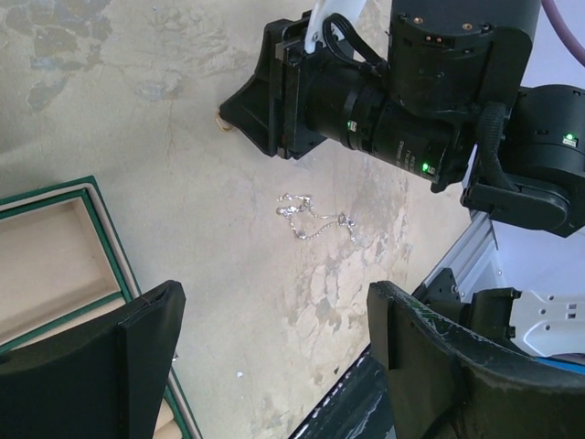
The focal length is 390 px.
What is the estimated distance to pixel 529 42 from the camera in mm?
171

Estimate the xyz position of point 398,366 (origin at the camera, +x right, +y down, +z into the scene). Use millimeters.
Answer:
(31, 44, 116)

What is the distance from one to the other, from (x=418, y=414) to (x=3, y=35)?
32.1cm

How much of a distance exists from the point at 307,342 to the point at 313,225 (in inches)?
5.03

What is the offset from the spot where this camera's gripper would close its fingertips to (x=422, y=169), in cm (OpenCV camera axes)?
(8.7, -5.8, 9.8)

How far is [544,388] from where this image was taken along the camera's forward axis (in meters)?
0.05

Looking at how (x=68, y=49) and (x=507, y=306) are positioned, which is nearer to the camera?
(x=68, y=49)

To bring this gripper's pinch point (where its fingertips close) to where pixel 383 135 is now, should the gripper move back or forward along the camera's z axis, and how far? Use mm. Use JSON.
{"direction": "forward", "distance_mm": 102}

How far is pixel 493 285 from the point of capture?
0.74m

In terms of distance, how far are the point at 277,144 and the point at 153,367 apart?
0.23m

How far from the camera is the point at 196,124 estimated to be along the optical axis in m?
0.35

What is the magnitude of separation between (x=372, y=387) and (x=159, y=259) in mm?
319

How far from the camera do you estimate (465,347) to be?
0.08m

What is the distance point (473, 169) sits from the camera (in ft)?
0.72

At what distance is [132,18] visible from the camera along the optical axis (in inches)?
12.42

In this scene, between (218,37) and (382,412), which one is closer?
(218,37)

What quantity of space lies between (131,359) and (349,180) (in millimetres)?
410

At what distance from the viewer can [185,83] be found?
13.51 inches

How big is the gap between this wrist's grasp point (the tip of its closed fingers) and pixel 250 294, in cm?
23.7

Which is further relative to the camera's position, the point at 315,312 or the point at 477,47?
the point at 315,312

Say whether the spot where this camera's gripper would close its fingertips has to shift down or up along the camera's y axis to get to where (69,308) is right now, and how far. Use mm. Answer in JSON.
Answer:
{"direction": "down", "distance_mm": 25}

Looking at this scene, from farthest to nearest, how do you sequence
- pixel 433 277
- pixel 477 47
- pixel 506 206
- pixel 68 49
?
pixel 433 277, pixel 68 49, pixel 506 206, pixel 477 47

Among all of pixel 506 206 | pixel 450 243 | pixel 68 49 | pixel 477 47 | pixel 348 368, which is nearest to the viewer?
pixel 477 47

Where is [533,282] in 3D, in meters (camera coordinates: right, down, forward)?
(0.466, 0.121, 0.742)

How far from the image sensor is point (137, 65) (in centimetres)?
31.6

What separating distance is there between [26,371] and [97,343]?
2.1 cm

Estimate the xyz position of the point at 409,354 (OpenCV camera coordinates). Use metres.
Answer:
(0.031, 0.036, 0.104)
